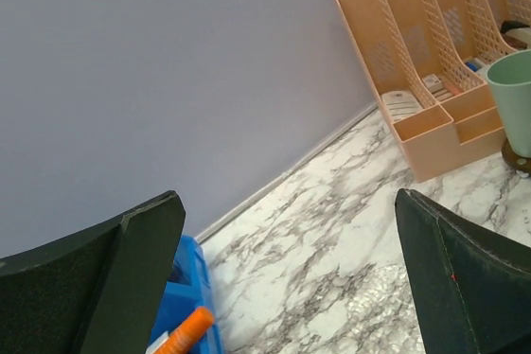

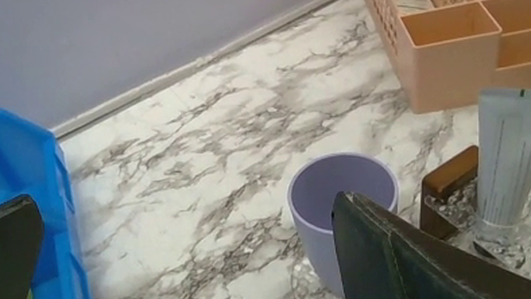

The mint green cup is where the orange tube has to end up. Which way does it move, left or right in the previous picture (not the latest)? right
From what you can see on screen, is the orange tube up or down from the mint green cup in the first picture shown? down
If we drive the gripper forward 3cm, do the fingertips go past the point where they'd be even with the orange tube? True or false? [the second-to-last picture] false
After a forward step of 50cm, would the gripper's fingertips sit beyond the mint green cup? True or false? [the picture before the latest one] true
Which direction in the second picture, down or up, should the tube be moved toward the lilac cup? down
